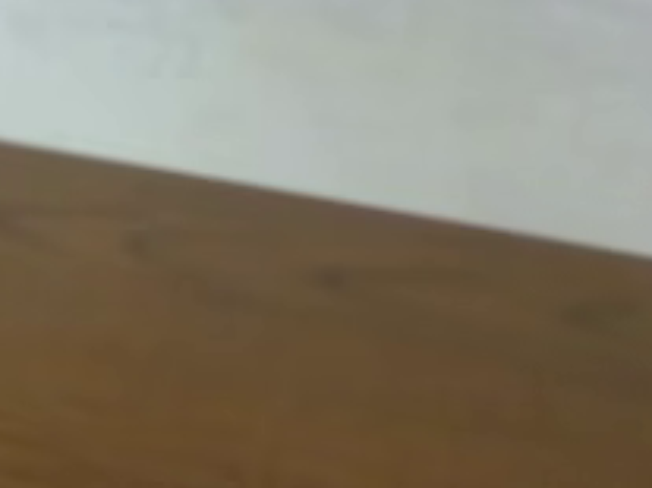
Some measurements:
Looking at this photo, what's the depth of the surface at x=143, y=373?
17.7 inches
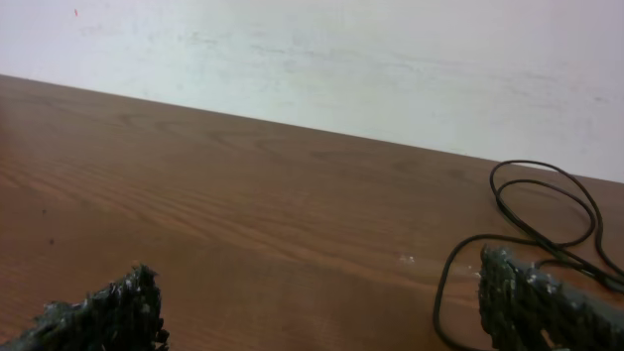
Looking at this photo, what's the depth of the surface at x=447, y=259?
13.9 inches
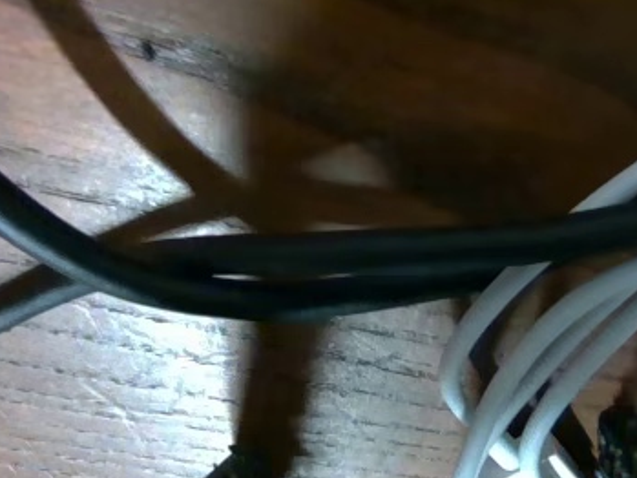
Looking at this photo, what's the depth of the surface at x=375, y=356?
3.3 inches
